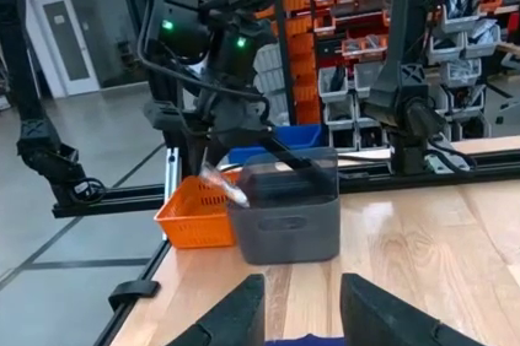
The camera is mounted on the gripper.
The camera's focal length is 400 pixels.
Is the orange basket at (193, 221) left or right of the robot hand? left
hand lined up w/ the grey bin at (287, 230) to within 5 cm? no
How far forward must the end effector still travel before its fingertips draw even with the grey bin at (287, 230)? around 33.4 cm
